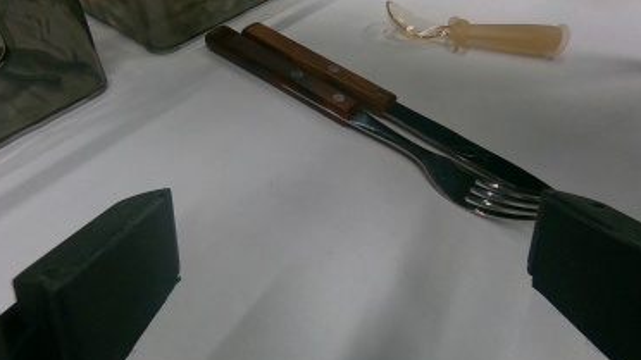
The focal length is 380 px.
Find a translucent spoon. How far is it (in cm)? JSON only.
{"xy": [529, 40], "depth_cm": 25.4}
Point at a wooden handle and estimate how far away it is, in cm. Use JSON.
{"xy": [378, 99], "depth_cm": 19.3}
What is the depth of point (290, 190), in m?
0.162
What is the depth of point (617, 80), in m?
0.253
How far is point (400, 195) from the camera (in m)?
0.167
